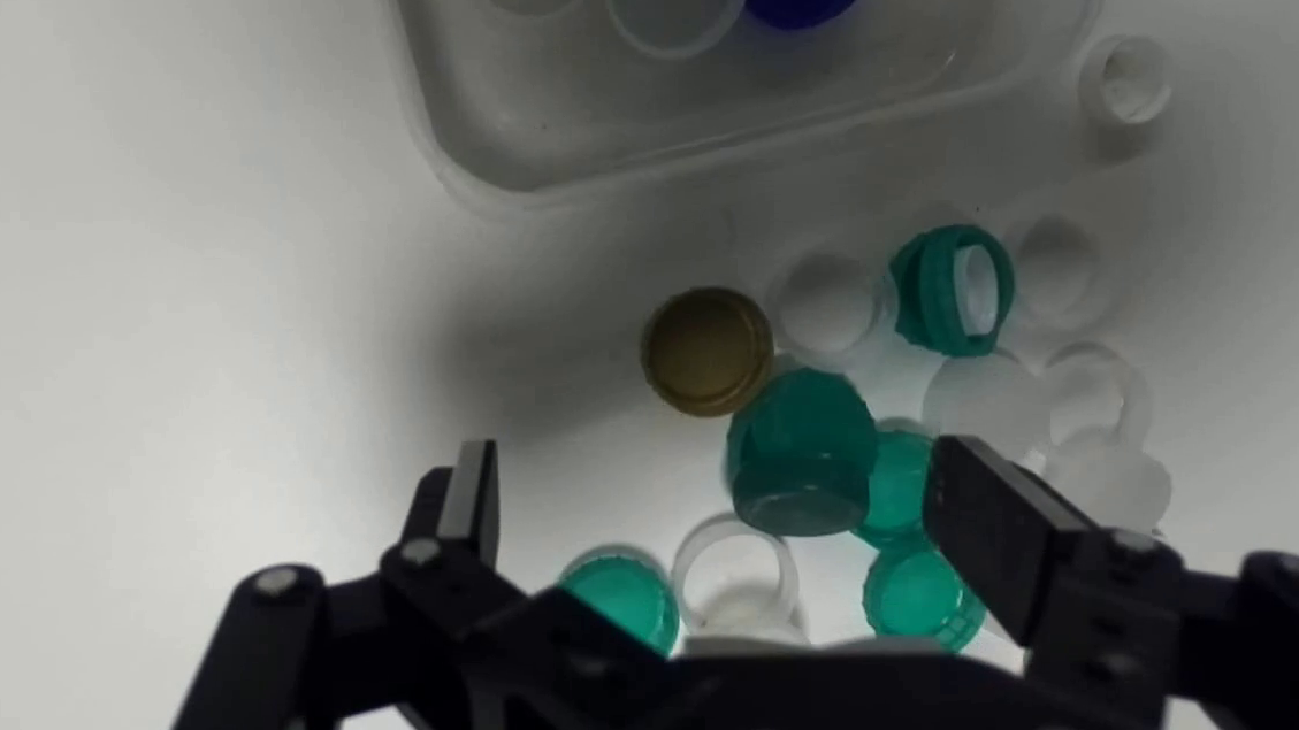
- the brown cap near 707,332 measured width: 0.04 meters
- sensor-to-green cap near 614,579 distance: 0.25 meters
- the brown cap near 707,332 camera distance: 0.24 meters
